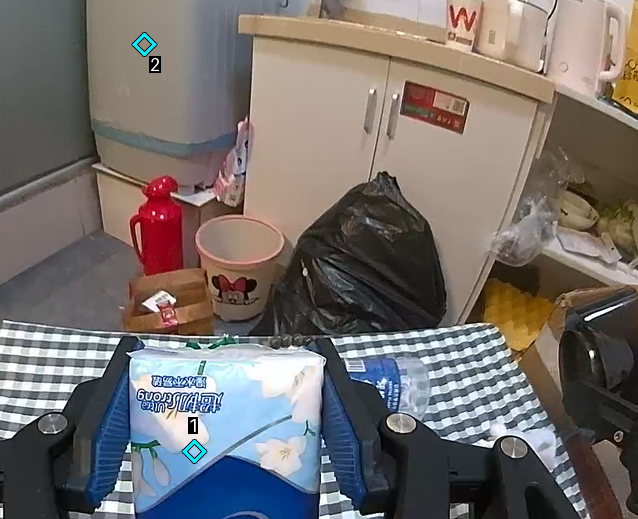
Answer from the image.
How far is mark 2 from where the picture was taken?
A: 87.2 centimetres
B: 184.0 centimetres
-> A: 87.2 centimetres
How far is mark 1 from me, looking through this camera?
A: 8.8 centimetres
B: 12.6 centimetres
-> A: 8.8 centimetres
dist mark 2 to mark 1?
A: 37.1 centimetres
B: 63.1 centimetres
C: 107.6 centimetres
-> C: 107.6 centimetres
